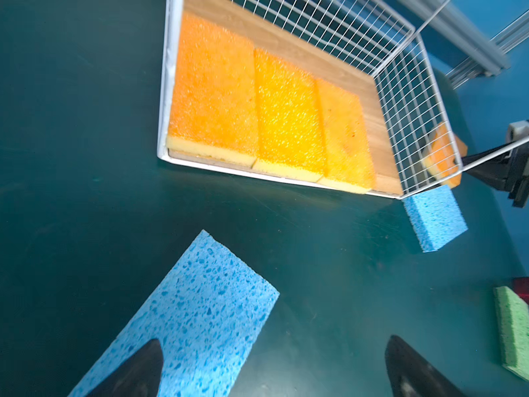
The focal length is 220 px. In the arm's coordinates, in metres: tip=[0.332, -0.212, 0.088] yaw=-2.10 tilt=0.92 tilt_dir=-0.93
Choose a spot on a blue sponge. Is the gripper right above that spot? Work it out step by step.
Blue sponge: at (194, 302)
Where the gripper would land: (224, 336)
Offset right in the image ~ -0.022 m
Offset up in the image ~ 0.020 m
Image right, in the arm's axes = (cos(yaw), sin(yaw)) = (cos(-2.10), sin(-2.10)) = (-0.505, -0.863)
Image up, in the arm's axes = (-sin(yaw), cos(yaw)) = (0.863, -0.505)
Move = offset right * image right + offset up * image up = -0.022 * (-0.505, -0.863) + 0.020 * (0.863, -0.505) = (0.028, 0.009) m
Target = tip + move = (0.332, -0.212) + (0.028, 0.009) = (0.360, -0.203) m
Length of the move = sqrt(0.028**2 + 0.009**2) = 0.029 m
Lined up (within 0.02 m)? 0.029 >= 0.02, so no
